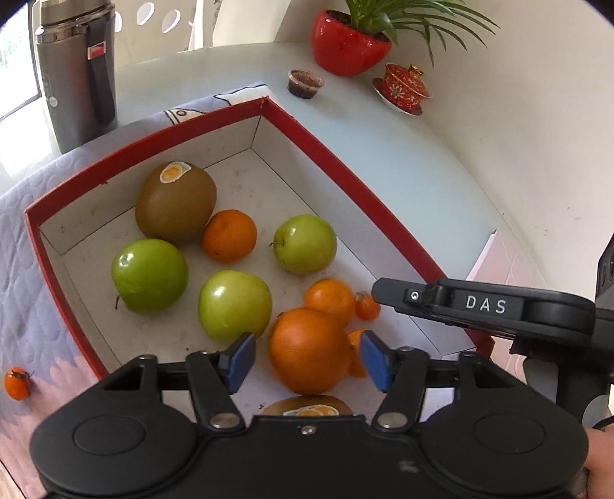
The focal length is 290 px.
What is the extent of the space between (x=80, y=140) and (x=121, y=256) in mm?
175

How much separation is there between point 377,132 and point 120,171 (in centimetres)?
38.5

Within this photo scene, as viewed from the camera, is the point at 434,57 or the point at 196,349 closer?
the point at 196,349

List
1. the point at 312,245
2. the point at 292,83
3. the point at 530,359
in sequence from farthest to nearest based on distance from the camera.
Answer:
the point at 292,83 → the point at 312,245 → the point at 530,359

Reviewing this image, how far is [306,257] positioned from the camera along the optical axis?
208mm

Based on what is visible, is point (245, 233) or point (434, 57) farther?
point (434, 57)

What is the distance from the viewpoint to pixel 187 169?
0.590 feet

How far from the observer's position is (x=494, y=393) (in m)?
0.062

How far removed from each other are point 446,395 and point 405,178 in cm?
30.1

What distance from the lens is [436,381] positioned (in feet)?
0.302

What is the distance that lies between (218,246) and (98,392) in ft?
0.473

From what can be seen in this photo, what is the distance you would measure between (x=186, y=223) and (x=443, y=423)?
0.603 ft

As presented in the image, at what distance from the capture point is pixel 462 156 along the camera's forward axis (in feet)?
1.678

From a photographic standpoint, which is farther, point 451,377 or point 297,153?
point 297,153

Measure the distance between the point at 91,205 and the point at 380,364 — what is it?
0.691ft

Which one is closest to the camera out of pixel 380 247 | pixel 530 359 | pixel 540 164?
pixel 530 359

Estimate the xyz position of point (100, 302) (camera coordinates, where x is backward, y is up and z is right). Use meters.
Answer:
(-0.167, -0.024, -0.150)

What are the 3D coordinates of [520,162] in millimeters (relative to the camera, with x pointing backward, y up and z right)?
(-425, 213, 424)

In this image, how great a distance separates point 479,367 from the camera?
0.267 ft

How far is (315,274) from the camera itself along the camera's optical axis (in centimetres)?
24.2

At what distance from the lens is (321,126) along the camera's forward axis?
1.213 feet

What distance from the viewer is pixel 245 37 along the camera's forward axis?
48.2cm

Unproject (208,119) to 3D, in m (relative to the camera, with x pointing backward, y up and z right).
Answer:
(-0.193, 0.118, -0.078)
